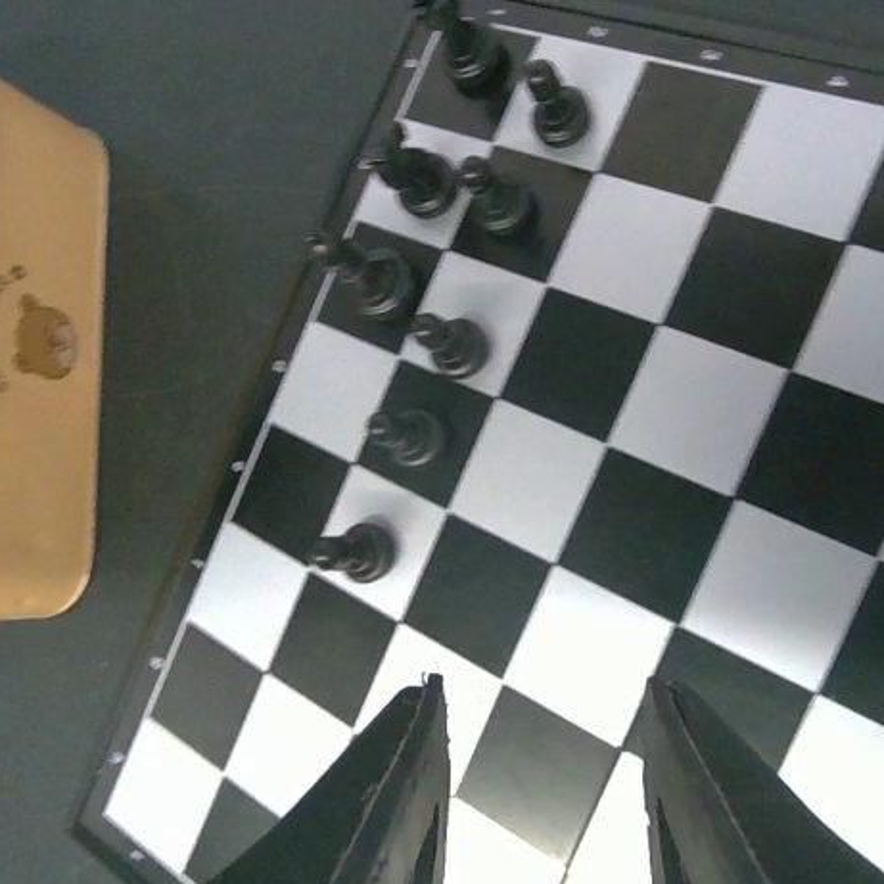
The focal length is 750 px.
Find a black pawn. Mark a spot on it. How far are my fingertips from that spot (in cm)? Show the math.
Where the fingertips would meet: pixel (545, 723), depth ≈ 9.6 cm
Black pawn: pixel (562, 114), depth ≈ 18.6 cm
Forward = object depth - fingertip depth = 18.6 - 9.6 = 9.0 cm
Right of the fingertips ≈ 0.7 cm
Down from the fingertips ≈ -12.0 cm
Straight-line distance = √(forward² + right² + down²) = √(9.0² + 0.7² + (-12.0)²) = 15.0 cm
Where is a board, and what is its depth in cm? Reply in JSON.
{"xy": [796, 430], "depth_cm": 16.6}
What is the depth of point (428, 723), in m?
0.084
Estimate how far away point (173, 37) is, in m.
0.271
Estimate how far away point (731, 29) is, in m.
0.185
